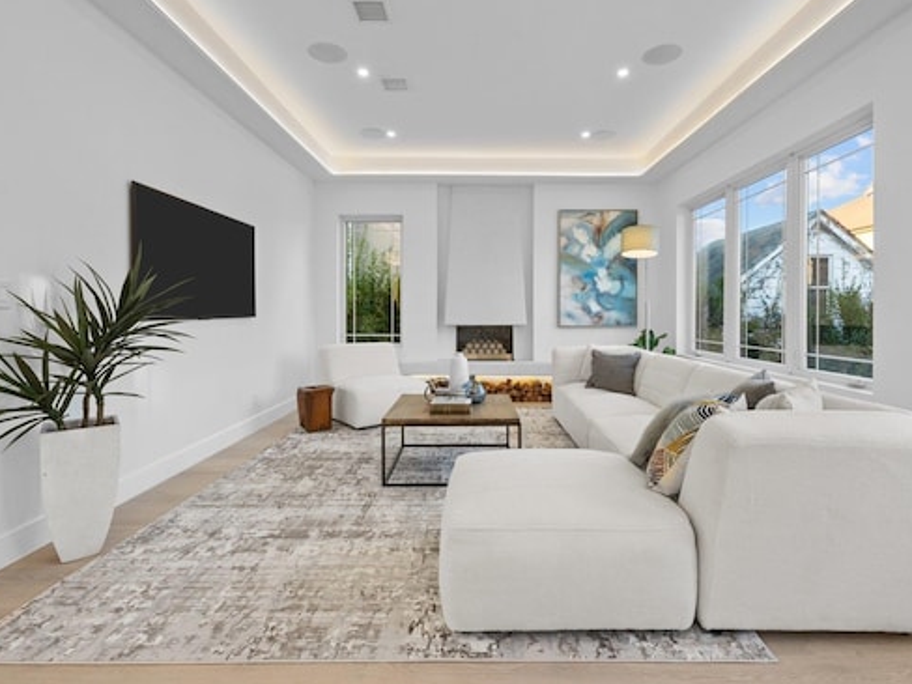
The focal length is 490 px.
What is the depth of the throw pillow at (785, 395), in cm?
193.6
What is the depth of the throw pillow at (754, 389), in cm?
219.5
